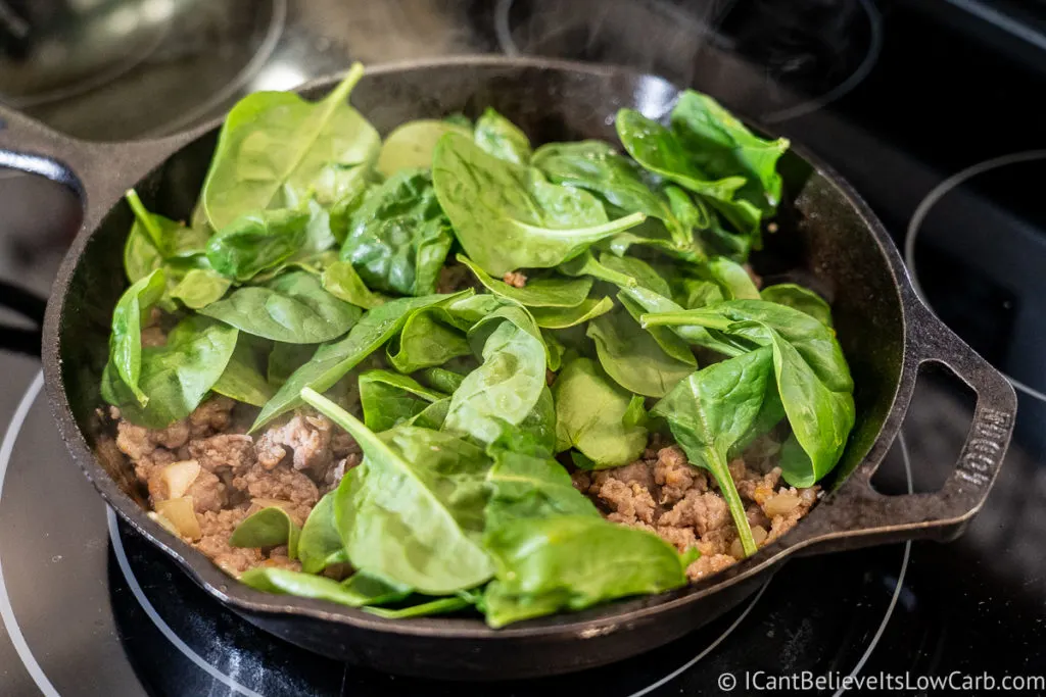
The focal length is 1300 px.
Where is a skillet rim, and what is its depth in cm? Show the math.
Location: (456, 626)
Endpoints: (80, 463), (908, 382)
Size in the image = √((908 - 80)² + (463 - 382)²) = 832 px
True size ≈ 25.3 cm
Depth = focal length × true size / size in the image = 1300 × 25.3 / 832 = 39.5 cm
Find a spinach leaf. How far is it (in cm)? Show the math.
Location: (345, 353)
Endpoints: (251, 427), (471, 291)
Size in the image = √((471 - 251)² + (427 - 291)²) = 259 px
True size ≈ 9.2 cm
Depth = focal length × true size / size in the image = 1300 × 9.2 / 259 = 46.2 cm
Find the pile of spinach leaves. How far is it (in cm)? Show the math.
Location: (488, 347)
Endpoints: (117, 310), (844, 367)
Size in the image = √((844 - 117)² + (367 - 310)²) = 729 px
True size ≈ 26.8 cm
Depth = focal length × true size / size in the image = 1300 × 26.8 / 729 = 47.8 cm
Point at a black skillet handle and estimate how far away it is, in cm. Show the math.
Location: (963, 481)
Endpoints: (863, 546), (983, 359)
Size in the image = √((983 - 863)² + (546 - 359)²) = 222 px
True size ≈ 7.0 cm
Depth = focal length × true size / size in the image = 1300 × 7.0 / 222 = 41.0 cm
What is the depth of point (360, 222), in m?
0.499
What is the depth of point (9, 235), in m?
0.582
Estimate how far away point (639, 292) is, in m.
0.478
